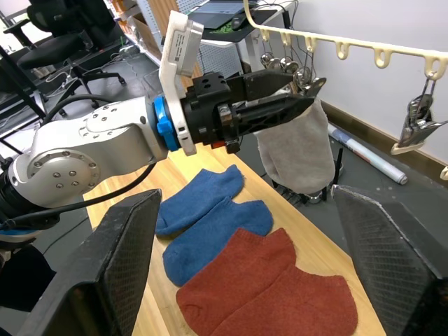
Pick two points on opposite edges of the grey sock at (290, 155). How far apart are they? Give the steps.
Actual span ≈ 9.4 cm
Edge pixels: (264, 166), (329, 140)
Span in the image = sqrt((329 - 264)^2 + (166 - 140)^2) = 70 px
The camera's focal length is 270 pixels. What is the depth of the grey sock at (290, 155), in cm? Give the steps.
Distance = focal length * actual span / span in the image = 270 * 9.4 / 70 = 36.3 cm
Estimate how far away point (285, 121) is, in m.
0.255
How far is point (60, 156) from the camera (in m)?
0.219
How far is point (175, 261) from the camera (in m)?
0.385
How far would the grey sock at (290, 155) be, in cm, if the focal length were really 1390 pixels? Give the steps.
Distance = focal length * actual span / span in the image = 1390 * 9.4 / 70 = 186.7 cm
